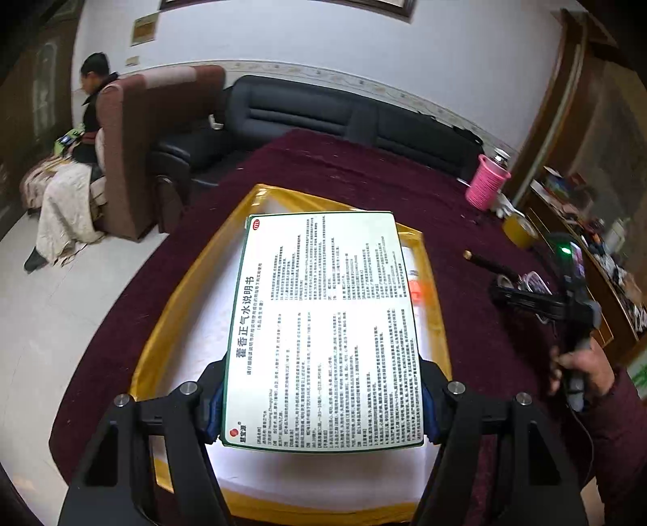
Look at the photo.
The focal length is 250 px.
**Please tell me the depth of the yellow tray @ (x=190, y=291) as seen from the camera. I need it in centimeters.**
Roughly 18.3 centimetres.

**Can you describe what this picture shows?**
A black gripper is at a white box covered in printed text, above a yellow-edged tray on a table with a dark cloth, in a room with a sofa and people nearby.

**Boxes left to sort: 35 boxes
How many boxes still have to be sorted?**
There are 35 boxes left to sort.

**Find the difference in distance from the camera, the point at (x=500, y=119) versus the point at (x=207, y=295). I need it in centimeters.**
Roughly 103.3 centimetres.

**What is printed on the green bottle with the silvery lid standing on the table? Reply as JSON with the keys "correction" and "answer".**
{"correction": "The bottle with the silvery lid is pink, not green.", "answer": null}

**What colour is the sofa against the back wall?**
Black

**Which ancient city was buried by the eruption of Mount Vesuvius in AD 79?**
Pompeii was buried by the eruption of Mount Vesuvius in AD 79.

